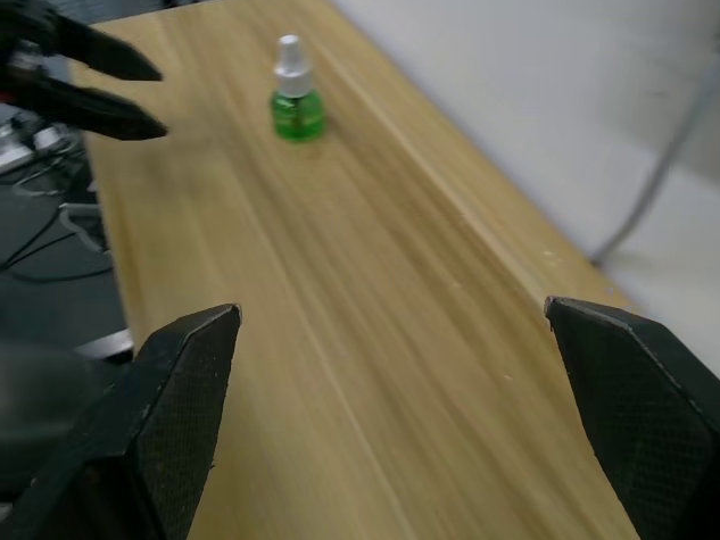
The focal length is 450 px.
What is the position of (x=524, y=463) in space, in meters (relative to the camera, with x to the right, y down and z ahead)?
(0.085, 0.100, 0.229)

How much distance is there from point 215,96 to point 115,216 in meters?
0.151

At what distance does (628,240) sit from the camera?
0.875ft

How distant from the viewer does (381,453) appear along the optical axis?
232mm

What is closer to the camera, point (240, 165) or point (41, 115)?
point (41, 115)

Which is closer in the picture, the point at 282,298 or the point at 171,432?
the point at 171,432

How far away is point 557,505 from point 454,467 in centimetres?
5.2

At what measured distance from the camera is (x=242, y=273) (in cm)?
29.7

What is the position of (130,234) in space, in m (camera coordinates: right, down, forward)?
(-0.164, -0.025, 0.314)

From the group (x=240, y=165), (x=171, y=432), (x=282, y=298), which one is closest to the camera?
(x=171, y=432)

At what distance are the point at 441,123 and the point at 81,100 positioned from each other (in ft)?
0.895

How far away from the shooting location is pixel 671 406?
6.4cm

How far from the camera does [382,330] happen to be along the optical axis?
0.897 feet

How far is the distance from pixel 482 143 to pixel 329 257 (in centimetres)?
16.6

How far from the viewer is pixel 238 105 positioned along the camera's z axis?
39.4cm

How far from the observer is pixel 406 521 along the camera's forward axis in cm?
21.4

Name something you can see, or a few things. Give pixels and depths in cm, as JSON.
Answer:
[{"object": "bottle", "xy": [296, 99], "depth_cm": 34.2}]

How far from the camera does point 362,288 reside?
291 millimetres
